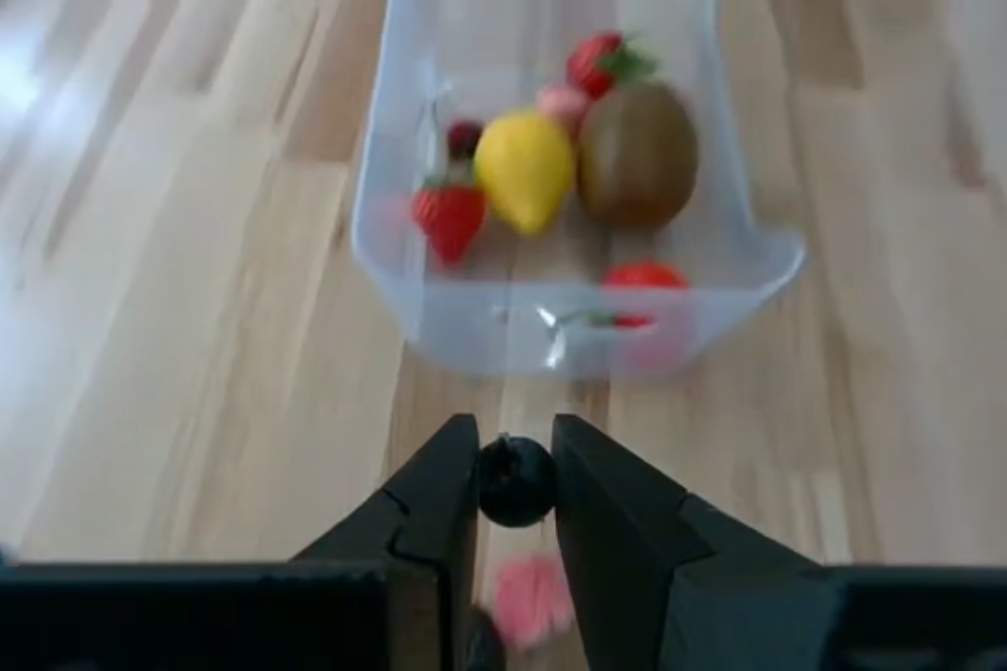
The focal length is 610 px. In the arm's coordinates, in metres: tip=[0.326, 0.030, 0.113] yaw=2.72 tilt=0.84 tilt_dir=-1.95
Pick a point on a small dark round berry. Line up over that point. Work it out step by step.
Small dark round berry: at (517, 481)
Where the gripper would land: (518, 555)
Gap right in the picture ~ -0.003 m
Gap up in the picture ~ -0.009 m (measured in the arm's xy plane; from this camera angle, the point appears above the landing spot)
Picture right, in the arm's axes = (cos(yaw), sin(yaw)) = (cos(2.72), sin(2.72)) = (-0.912, 0.409)
Picture up, in the arm's axes = (-sin(yaw), cos(yaw)) = (-0.409, -0.912)
Move = gap right * picture right + gap up * picture up = -0.003 * (-0.912, 0.409) + (-0.009) * (-0.409, -0.912) = (0.006, 0.007) m
New position = tip + move = (0.326, 0.030) + (0.006, 0.007) = (0.332, 0.037) m
Distance to move = sqrt(0.006**2 + 0.007**2) = 0.009 m
Lined up to begin with (within 0.02 m)? 0.009 < 0.02, so yes
